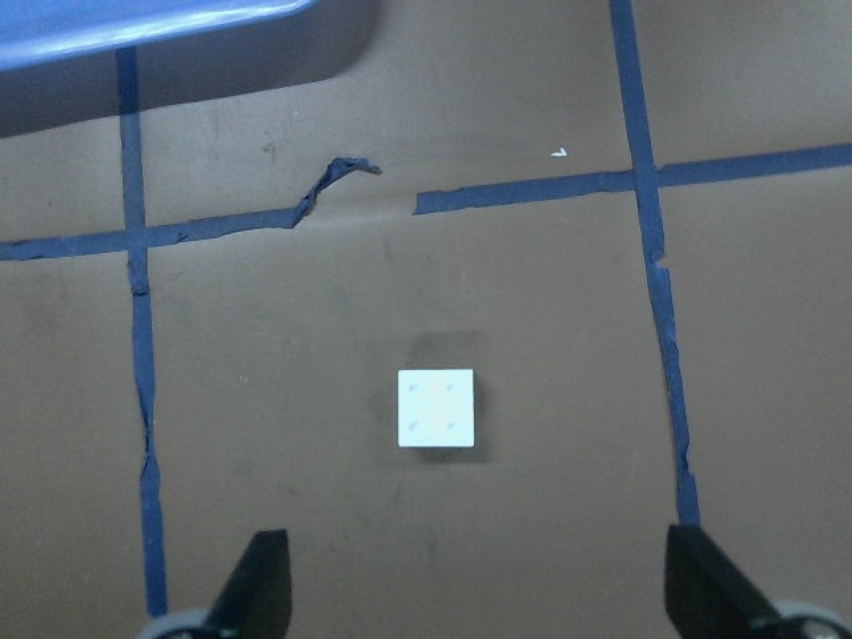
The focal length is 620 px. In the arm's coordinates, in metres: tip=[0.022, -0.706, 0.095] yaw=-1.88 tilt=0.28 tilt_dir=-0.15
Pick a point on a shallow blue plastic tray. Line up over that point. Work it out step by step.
Shallow blue plastic tray: at (40, 23)
Spot straight below the gripper: (469, 493)
Error right in the picture ≈ -0.207 m
Error up in the picture ≈ 0.233 m
Picture right, in the arm's axes = (cos(yaw), sin(yaw)) = (cos(-1.88), sin(-1.88)) = (-0.304, -0.953)
Picture up, in the arm's axes = (-sin(yaw), cos(yaw)) = (0.953, -0.304)
Move = error right · picture right + error up · picture up = -0.207 · (-0.304, -0.953) + 0.233 · (0.953, -0.304) = (0.285, 0.126) m
Target = tip + move = (0.022, -0.706) + (0.285, 0.126) = (0.307, -0.580) m
Length of the move = √(0.285² + 0.126²) = 0.312 m
Lined up before the move (within 0.02 m)? 0.312 ≥ 0.02, so no
